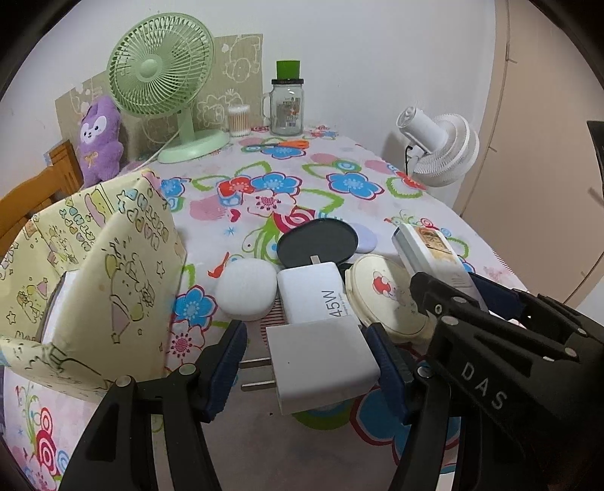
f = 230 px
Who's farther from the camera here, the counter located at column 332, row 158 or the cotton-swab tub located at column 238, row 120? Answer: cotton-swab tub
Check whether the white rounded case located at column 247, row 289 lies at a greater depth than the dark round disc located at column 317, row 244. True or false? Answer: false
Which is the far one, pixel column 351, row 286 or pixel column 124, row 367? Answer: pixel column 351, row 286
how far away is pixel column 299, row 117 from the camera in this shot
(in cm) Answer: 44.9
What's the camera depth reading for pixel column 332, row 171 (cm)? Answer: 34.3
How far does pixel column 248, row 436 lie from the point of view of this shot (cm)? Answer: 11.0
